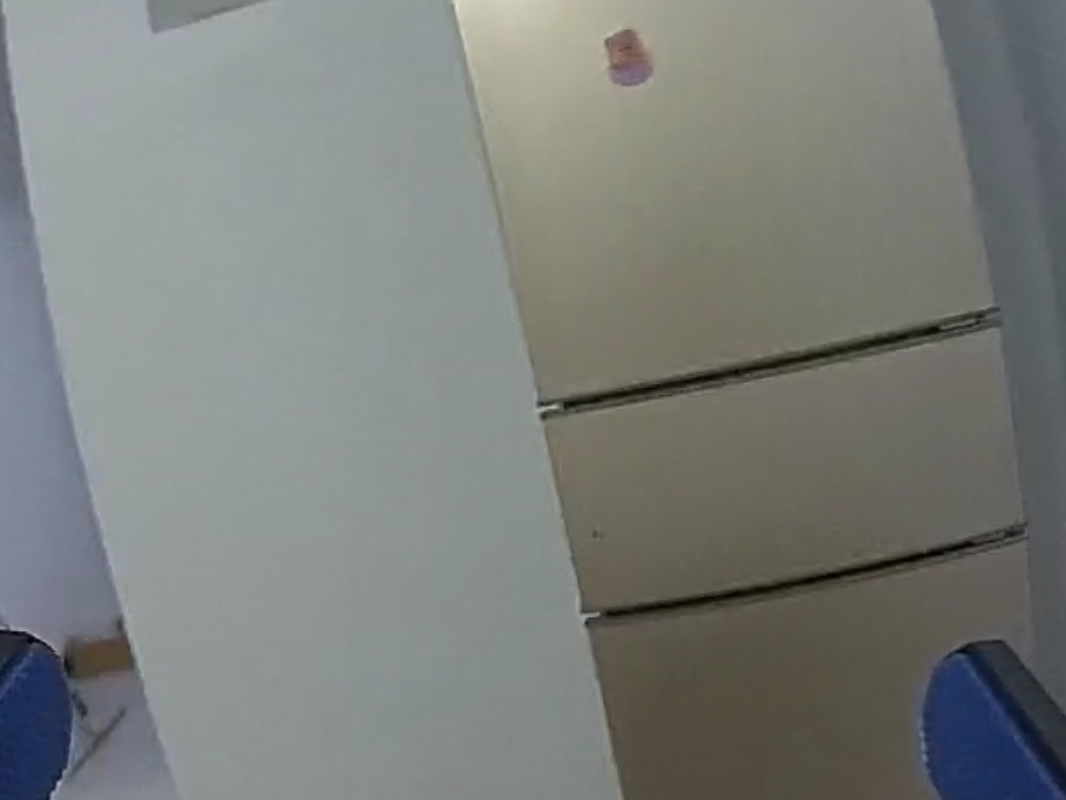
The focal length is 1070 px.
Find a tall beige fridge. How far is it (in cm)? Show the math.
Position in the image: (699, 28)
Endpoints: (529, 341), (980, 244)
Size in the image = √((980 − 529)² + (341 − 244)²) = 461 px
Actual size ≈ 50.7 cm
Distance = focal length × actual size / size in the image = 1070 × 50.7 / 461 = 117.7 cm
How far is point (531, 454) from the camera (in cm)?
169.9
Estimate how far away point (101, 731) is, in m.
2.856
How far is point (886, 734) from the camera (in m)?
1.122
